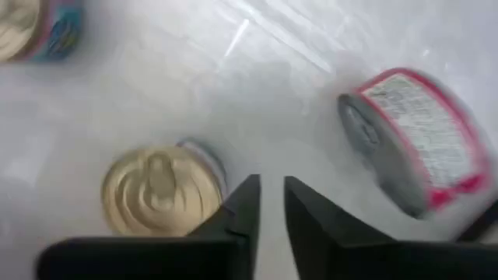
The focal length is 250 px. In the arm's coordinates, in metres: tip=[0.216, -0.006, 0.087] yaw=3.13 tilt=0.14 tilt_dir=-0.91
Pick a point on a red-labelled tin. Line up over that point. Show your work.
Red-labelled tin: at (412, 140)
Where the gripper would land: (274, 134)
Error right in the picture ≈ 0.057 m
Error up in the picture ≈ 0.020 m (measured parallel to the ground, though from here the point appears below the landing spot)
Picture right, in the arm's axes = (cos(yaw), sin(yaw)) = (cos(3.13), sin(3.13)) = (-1.000, 0.012)
Picture up, in the arm's axes = (-sin(yaw), cos(yaw)) = (-0.012, -1.000)
Move = error right * picture right + error up * picture up = 0.057 * (-1.000, 0.012) + 0.020 * (-0.012, -1.000) = (-0.057, -0.019) m
Target = tip + move = (0.216, -0.006) + (-0.057, -0.019) = (0.159, -0.025) m
Distance to move = sqrt((-0.057)^2 + (-0.019)^2) = 0.060 m
Lined up already (within 0.02 m)? 0.060 >= 0.02, so no
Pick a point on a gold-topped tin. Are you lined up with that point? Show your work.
Gold-topped tin: at (159, 190)
Where the gripper would land: (274, 134)
Error right in the picture ≈ -0.080 m
Error up in the picture ≈ -0.033 m
Picture right, in the arm's axes = (cos(yaw), sin(yaw)) = (cos(3.13), sin(3.13)) = (-1.000, 0.012)
Picture up, in the arm's axes = (-sin(yaw), cos(yaw)) = (-0.012, -1.000)
Move = error right * picture right + error up * picture up = -0.080 * (-1.000, 0.012) + (-0.033) * (-0.012, -1.000) = (0.080, 0.032) m
Target = tip + move = (0.216, -0.006) + (0.080, 0.032) = (0.296, 0.026) m
Distance to move = sqrt(0.080^2 + 0.032^2) = 0.086 m
Lined up (within 0.02 m)? 0.086 >= 0.02, so no
